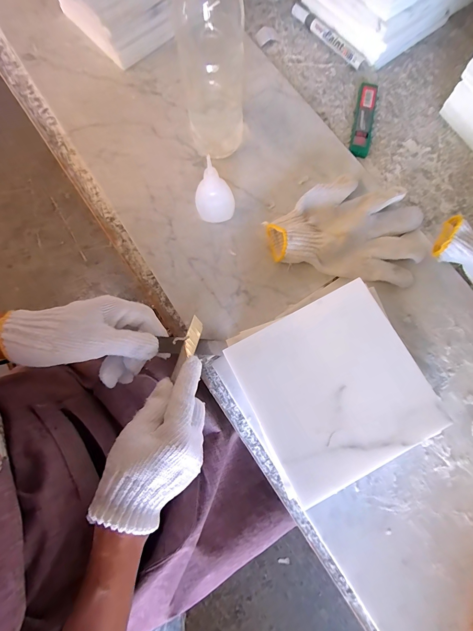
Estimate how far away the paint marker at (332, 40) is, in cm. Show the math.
Edges: (292, 6), (362, 65)
Real size parallel to the image plane ≈ 13.4 cm
Size in pixels = √((362 − 292)² + (65 − 6)²) = 92 px
Focal length ≈ 290 px
Depth = focal length × real size / size in pixels = 290 × 13.4 / 92 = 42.2 cm
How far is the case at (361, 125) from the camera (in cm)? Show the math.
Edges: (367, 82), (357, 157)
Real size parallel to the image plane ≈ 10.4 cm
Size in pixels = √((367 − 357)² + (157 − 82)²) = 76 px
Depth = focal length × real size / size in pixels = 290 × 10.4 / 76 = 39.7 cm
